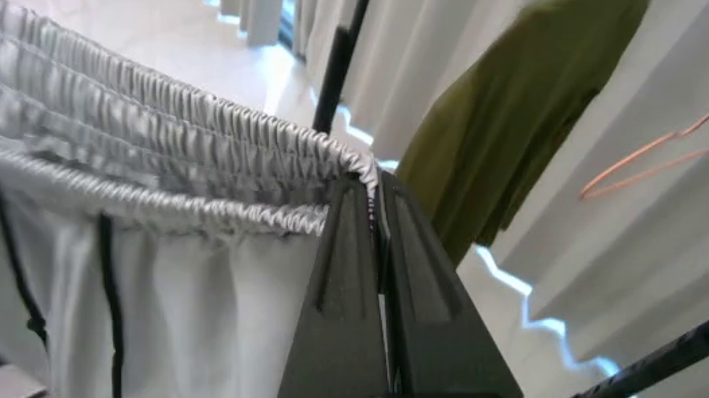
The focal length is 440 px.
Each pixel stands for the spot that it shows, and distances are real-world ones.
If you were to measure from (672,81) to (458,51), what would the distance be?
0.600 m

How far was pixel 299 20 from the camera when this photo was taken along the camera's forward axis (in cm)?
196.4

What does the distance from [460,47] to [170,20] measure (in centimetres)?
146.2

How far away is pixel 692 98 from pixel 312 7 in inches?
56.36

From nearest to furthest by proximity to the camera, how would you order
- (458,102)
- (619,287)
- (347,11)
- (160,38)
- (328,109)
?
(458,102), (328,109), (619,287), (347,11), (160,38)

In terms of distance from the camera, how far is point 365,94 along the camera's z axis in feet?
5.812

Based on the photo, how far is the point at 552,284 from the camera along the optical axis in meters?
1.354

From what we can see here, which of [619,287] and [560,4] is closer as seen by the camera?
[560,4]

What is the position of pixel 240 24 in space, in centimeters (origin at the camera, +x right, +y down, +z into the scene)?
(-58.0, -88.4, 217.0)

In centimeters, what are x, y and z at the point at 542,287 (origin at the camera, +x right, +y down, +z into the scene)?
(59.2, 27.7, 139.7)

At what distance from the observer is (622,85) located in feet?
3.478

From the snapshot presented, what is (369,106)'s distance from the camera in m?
1.780

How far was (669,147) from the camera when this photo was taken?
102.0cm

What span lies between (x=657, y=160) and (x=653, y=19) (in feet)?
1.043

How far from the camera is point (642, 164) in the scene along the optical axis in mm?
1075

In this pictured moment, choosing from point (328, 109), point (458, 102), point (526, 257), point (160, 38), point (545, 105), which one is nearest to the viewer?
point (458, 102)

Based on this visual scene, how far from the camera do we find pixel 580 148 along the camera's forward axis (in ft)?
3.887

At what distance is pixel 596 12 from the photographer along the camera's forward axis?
0.557 meters

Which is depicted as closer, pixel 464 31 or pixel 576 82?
pixel 576 82

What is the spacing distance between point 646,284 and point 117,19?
90.02 inches

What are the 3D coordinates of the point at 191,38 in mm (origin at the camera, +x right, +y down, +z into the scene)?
(-774, -764, 2021)

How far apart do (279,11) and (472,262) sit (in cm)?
144.7

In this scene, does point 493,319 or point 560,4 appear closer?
point 560,4
